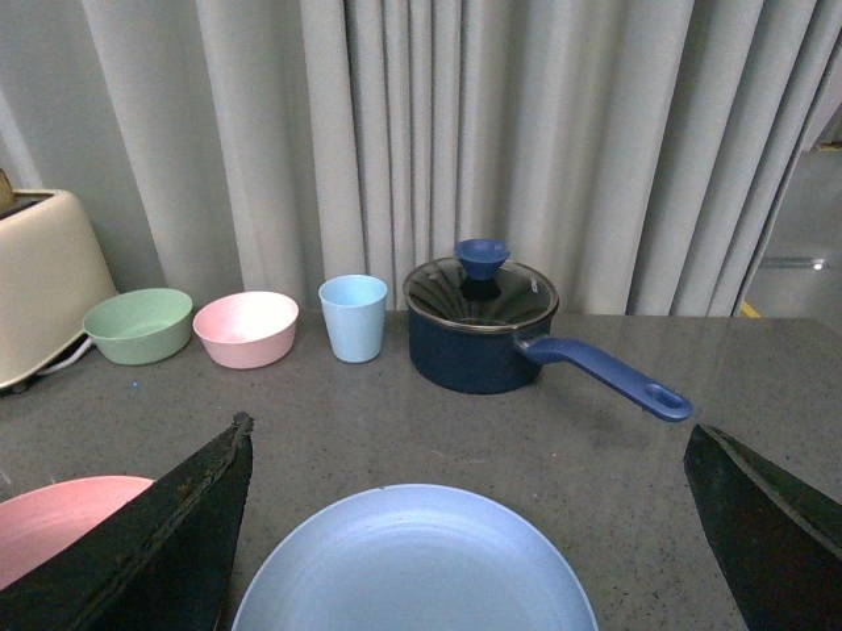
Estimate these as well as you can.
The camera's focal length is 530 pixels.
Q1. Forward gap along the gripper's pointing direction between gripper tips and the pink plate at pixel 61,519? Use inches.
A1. The fingertips would come level with the pink plate at pixel 61,519 after a forward move of 7.1 in.

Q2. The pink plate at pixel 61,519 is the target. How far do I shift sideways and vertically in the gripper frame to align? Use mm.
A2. Aligning the claw with the pink plate at pixel 61,519 in the gripper's frame takes 274 mm to the left and 248 mm down.

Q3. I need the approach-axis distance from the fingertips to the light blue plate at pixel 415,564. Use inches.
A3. Depth-wise, along the approach, the light blue plate at pixel 415,564 lies in front of the fingers by 6.4 in.

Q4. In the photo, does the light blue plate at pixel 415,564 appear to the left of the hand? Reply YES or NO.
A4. YES.

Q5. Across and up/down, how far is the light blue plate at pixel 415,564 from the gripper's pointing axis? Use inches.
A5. The alignment correction needed for the light blue plate at pixel 415,564 in gripper coordinates is 0.5 in to the left and 10.6 in down.

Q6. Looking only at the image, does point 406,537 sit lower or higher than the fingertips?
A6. In the image, point 406,537 appears lower than the fingertips.

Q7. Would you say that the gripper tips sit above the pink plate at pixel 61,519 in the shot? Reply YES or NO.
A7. YES.

